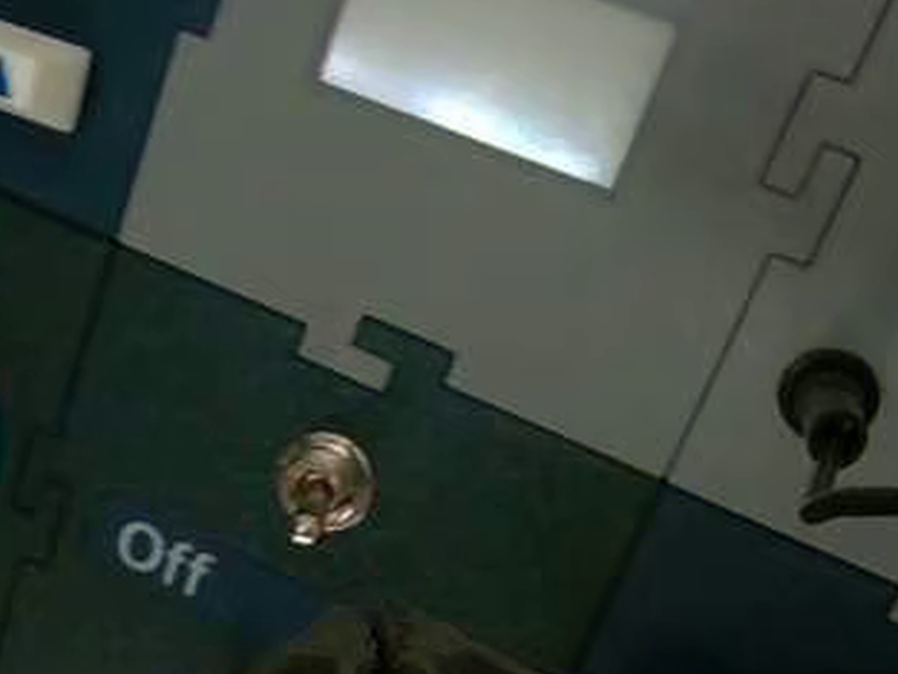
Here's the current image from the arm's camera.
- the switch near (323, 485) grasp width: 18 millimetres
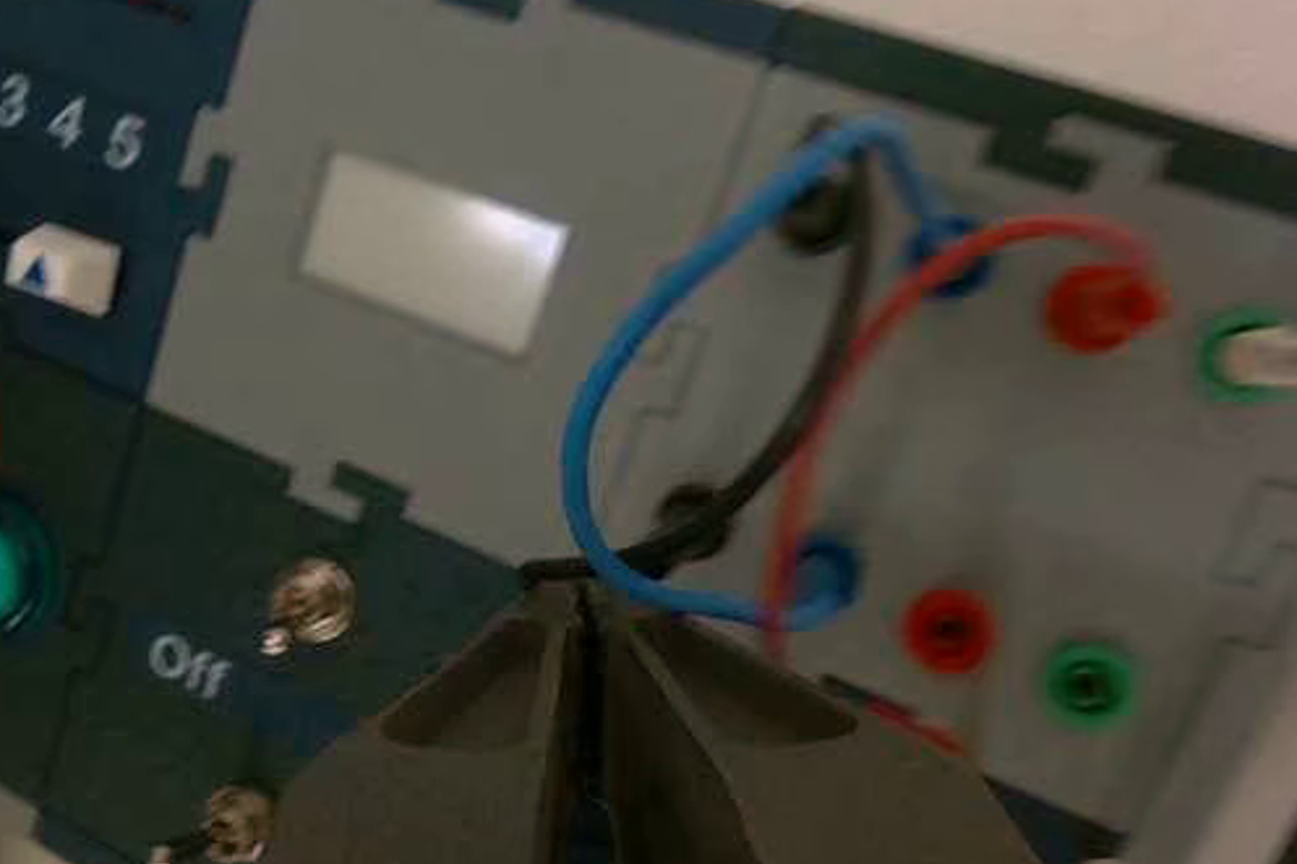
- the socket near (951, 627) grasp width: 15 millimetres
